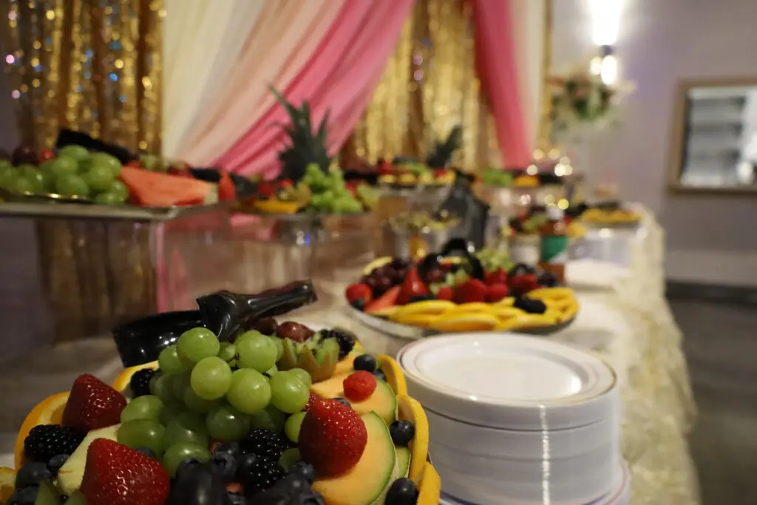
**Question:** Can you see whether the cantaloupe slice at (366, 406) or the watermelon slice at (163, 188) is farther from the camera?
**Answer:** the watermelon slice

